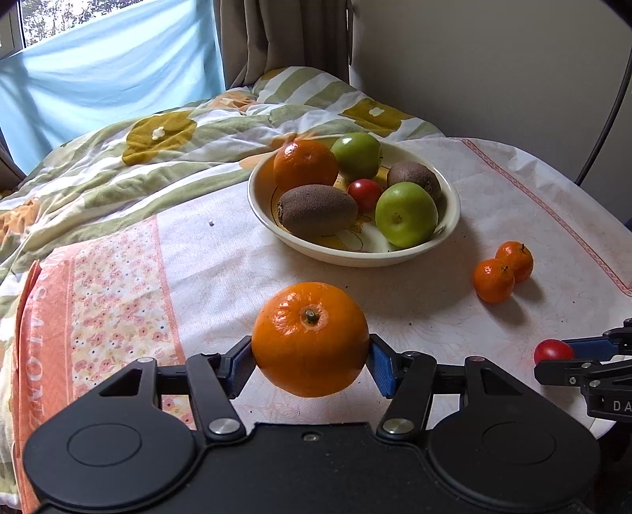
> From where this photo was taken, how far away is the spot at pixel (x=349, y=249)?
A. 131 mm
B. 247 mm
B
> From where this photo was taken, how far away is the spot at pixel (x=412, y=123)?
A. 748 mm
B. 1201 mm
A
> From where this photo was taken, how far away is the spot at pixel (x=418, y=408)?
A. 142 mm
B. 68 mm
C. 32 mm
B
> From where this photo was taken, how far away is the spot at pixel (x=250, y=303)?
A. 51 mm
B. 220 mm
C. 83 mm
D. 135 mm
B
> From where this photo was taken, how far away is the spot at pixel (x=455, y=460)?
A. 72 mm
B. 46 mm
B
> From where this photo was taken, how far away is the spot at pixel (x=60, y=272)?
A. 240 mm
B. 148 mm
A
